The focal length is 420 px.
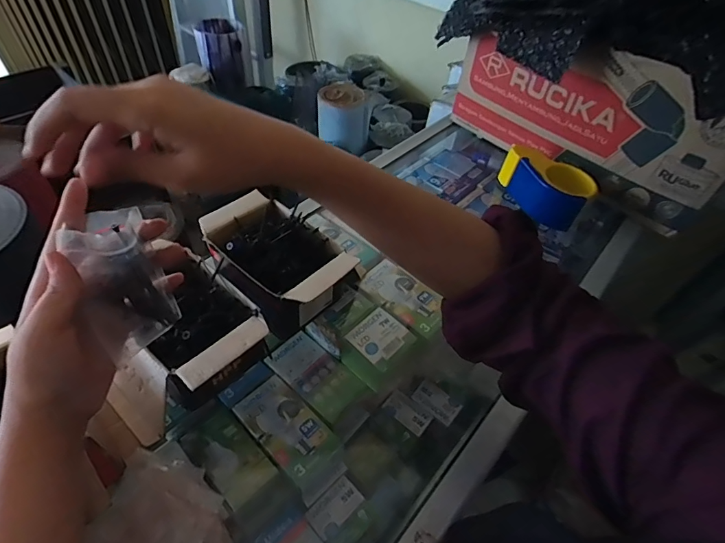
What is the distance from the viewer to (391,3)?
3.944ft

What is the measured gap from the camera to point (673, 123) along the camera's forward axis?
21.04 inches

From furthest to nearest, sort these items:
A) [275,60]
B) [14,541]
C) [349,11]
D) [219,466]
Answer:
[275,60] > [349,11] > [219,466] > [14,541]

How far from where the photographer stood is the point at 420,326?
0.484m

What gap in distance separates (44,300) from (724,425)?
38.7 centimetres

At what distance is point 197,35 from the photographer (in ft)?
4.049

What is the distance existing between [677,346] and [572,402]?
1109 millimetres

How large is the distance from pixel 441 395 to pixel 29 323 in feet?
1.516

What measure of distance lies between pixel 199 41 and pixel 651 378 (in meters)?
1.417

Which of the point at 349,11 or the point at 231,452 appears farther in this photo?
the point at 349,11

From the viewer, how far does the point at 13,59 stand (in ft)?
5.561

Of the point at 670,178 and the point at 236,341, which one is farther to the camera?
the point at 670,178

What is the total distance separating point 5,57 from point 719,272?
250.7cm

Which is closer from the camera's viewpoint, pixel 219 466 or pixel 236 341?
pixel 236 341

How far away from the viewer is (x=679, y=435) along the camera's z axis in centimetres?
22.8

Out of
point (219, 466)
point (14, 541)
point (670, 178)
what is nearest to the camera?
point (14, 541)

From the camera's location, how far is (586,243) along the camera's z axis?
0.770 metres

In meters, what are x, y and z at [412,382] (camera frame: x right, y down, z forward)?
(0.069, 0.155, 0.577)

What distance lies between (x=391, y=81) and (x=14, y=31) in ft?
5.091

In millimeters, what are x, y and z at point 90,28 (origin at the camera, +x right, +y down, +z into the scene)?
(-1226, -1099, 1876)

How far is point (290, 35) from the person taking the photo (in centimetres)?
160.6

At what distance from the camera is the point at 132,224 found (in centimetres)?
26.2

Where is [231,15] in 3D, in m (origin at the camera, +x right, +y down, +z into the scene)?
(-0.461, -0.899, 1.456)
